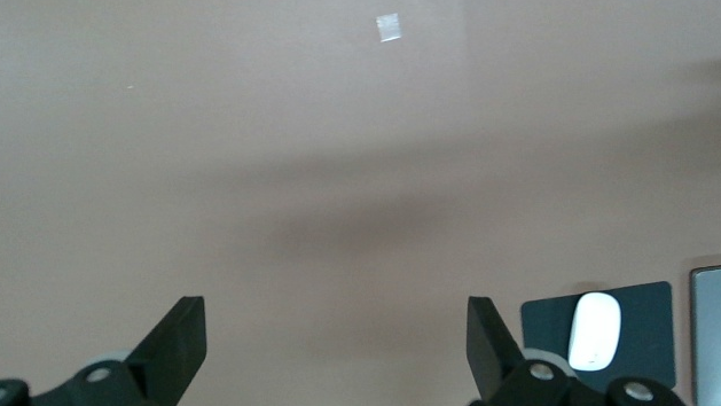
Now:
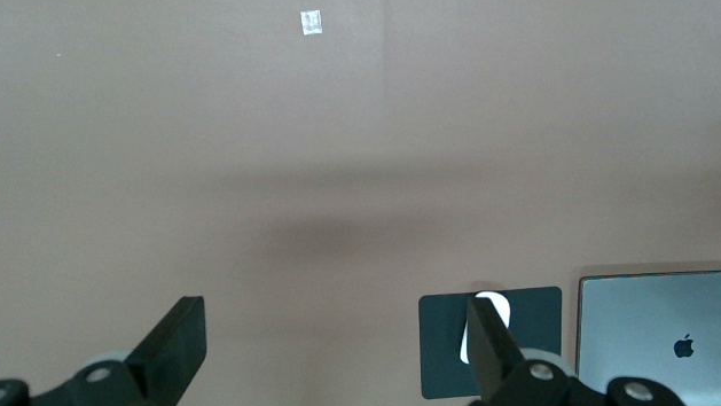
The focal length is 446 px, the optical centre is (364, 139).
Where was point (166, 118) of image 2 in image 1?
[245, 142]
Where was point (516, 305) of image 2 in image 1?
[625, 305]
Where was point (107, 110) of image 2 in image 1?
[184, 139]
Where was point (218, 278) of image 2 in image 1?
[310, 301]
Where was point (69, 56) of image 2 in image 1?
[141, 87]
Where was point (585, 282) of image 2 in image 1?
[697, 275]
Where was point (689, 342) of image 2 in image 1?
out of view
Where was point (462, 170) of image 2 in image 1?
[558, 167]
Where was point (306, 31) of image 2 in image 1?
[384, 37]
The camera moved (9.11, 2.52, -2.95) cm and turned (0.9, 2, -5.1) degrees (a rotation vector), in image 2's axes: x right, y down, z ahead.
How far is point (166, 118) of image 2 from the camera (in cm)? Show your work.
Match in image 1: (245, 142)
Lens distortion: small
Corrected for the turn = (245, 142) rotated by (-0.9, -2, 5.1) degrees = (228, 138)
Shift in x = 228 - 166 = 62 px
Pixels from centre = 228 - 364 = -136 px
Depth = (focal length * move right - pixels from centre * move ahead) / shift = (446 * 9.11 - (-136) * (-2.95)) / 62 = (4063.06 - 401.2) / 62 = 3661.86 / 62 = 59.1 cm
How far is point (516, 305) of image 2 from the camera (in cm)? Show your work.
Match in image 1: (625, 305)
Lens distortion: small
Corrected for the turn = (625, 305) rotated by (-0.9, -2, 5.1) degrees = (590, 331)
Shift in x = 590 - 516 = 74 px
Pixels from centre = 590 - 364 = 226 px
Depth = (focal length * move right - pixels from centre * move ahead) / shift = (446 * 9.11 - 226 * (-2.95)) / 74 = (4063.06 - (-666.7)) / 74 = 4729.76 / 74 = 63.9 cm
